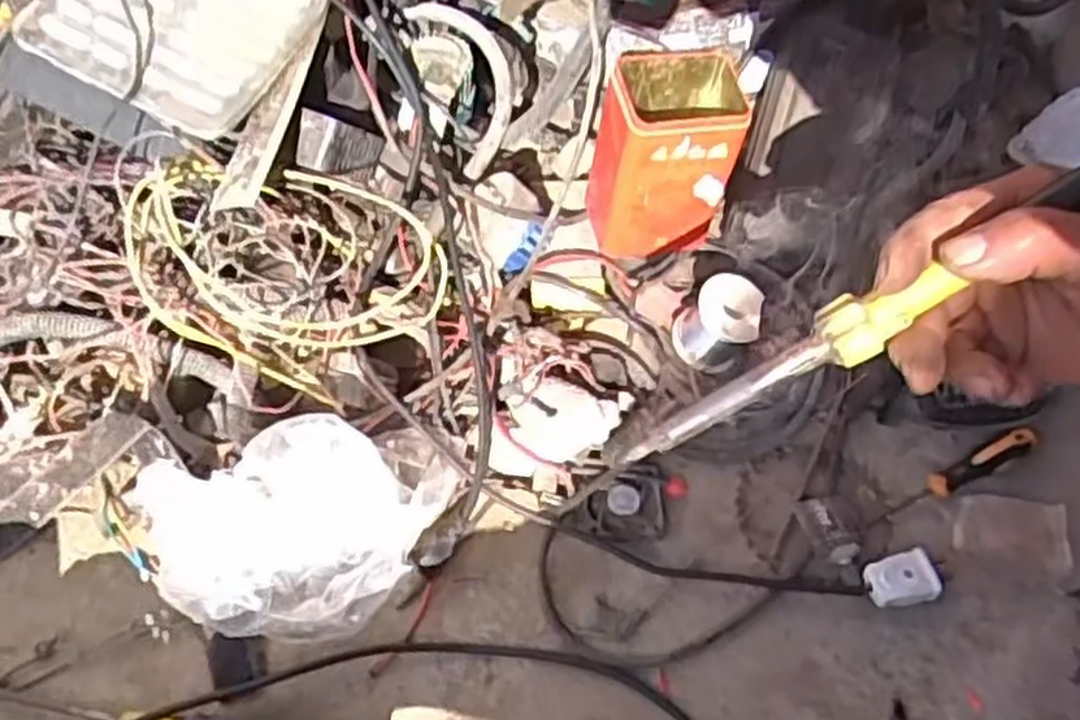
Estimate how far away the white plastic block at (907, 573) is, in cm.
60.0
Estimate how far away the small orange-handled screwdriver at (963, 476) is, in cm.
64.6
